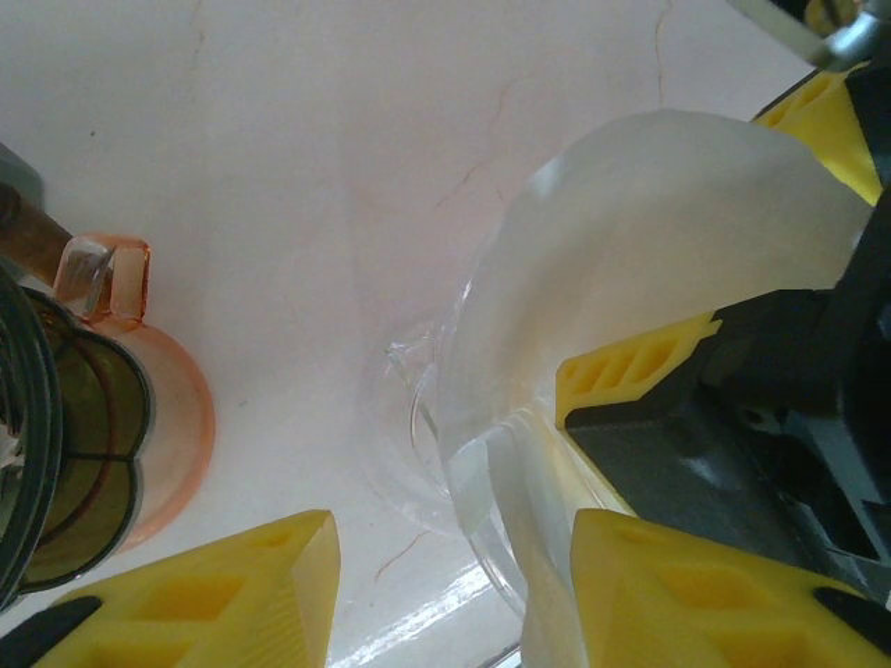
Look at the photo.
After going 0.06 meters forward, am I still short of the orange translucent cup near <174, 418>?
1: No
2: Yes
2: Yes

Where is the orange translucent cup near <174, 418> left-right relative to the gripper fingers, and how far?
1: left by 0.124 meters
2: right by 0.124 meters
1: left by 0.124 meters

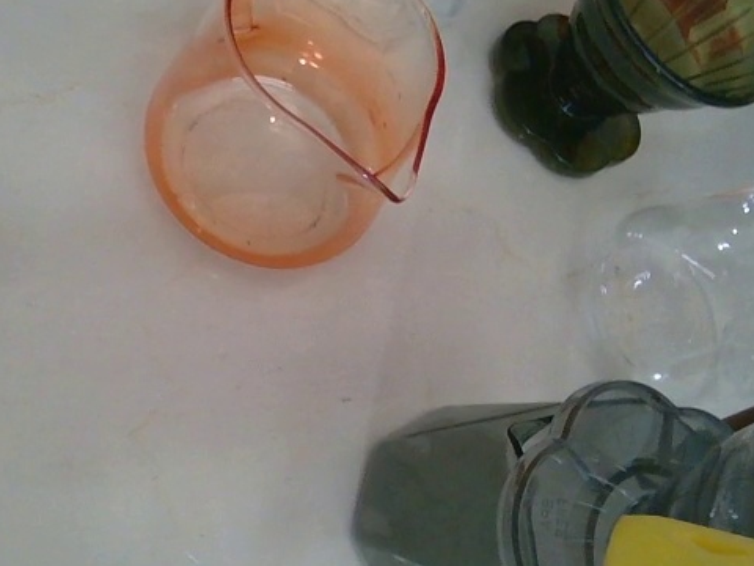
After going 0.039 meters forward, am I still short of the grey dripper near <459, 494>?
1: No
2: Yes
2: Yes

Where is the grey dripper near <459, 494> left-right relative to the gripper fingers, and how far?
1: right by 0.050 meters
2: left by 0.050 meters
1: right by 0.050 meters

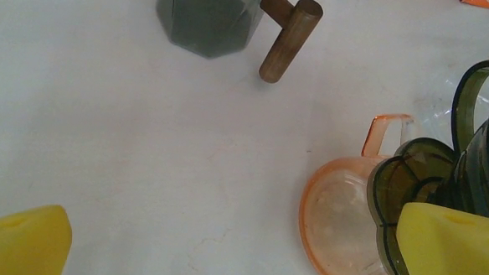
After going 0.06 meters forward, am I still short of the dripper near <429, 178>?
1: No
2: Yes
2: Yes

Where is the dripper near <429, 178> left-right relative to the gripper fingers, and how far?
1: left by 0.115 meters
2: right by 0.115 meters
2: right by 0.115 meters

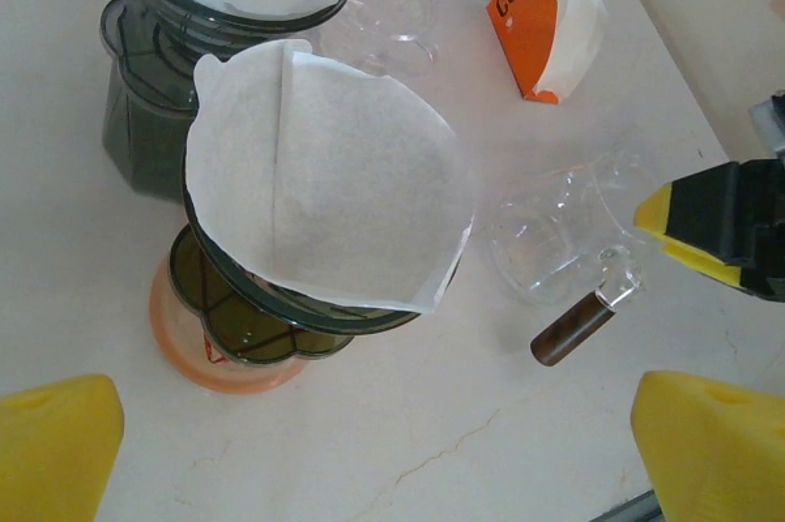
After going 0.4 meters forward, am I still short of the dark wooden handle near <576, 328>?
1: Yes
2: No
2: No

Where is the dark wooden handle near <576, 328> left-right relative to the gripper fingers, and how far?
1: left by 0.131 meters
2: right by 0.131 meters
2: right by 0.131 meters

